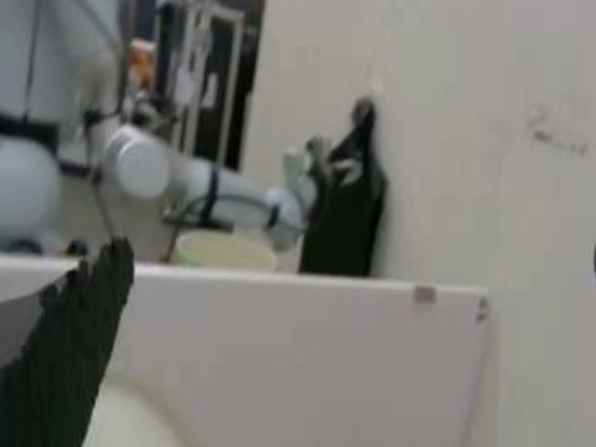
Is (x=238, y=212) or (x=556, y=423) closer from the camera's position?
(x=556, y=423)

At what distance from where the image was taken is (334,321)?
2.815 feet

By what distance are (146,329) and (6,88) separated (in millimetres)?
519

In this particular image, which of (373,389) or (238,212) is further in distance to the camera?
(238,212)

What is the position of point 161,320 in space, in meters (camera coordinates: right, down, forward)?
(-0.175, 0.094, 0.738)

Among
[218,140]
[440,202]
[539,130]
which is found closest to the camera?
[539,130]

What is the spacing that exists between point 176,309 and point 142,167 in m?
0.318

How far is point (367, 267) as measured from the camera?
1340 mm

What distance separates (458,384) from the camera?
3.314 feet

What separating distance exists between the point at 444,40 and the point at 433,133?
147 mm

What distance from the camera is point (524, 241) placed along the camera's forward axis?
0.979 m

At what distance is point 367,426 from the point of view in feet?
3.052

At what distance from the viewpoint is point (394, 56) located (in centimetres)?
134.0

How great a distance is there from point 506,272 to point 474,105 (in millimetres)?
262

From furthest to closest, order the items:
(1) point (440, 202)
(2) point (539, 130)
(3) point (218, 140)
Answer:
(3) point (218, 140) → (1) point (440, 202) → (2) point (539, 130)

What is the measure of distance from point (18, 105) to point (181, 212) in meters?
0.319

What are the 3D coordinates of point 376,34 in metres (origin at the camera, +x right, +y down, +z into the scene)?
(0.194, -0.348, 1.408)

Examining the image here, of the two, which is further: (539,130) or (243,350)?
(539,130)

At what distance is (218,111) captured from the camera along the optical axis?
233.1 centimetres

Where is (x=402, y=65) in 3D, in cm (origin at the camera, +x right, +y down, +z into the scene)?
(24.2, -27.0, 130.5)

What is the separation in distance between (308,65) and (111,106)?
0.769 m

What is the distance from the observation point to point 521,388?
955 millimetres

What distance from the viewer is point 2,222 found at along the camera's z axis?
101.0 cm
